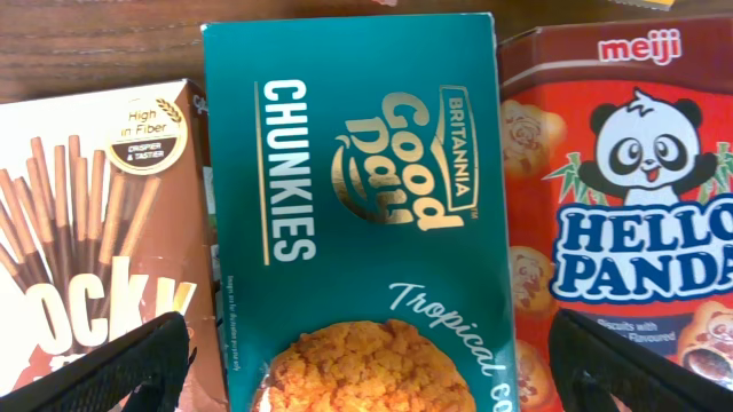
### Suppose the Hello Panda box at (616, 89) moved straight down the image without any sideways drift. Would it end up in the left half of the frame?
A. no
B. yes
A

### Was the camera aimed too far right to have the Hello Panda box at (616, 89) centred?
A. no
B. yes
A

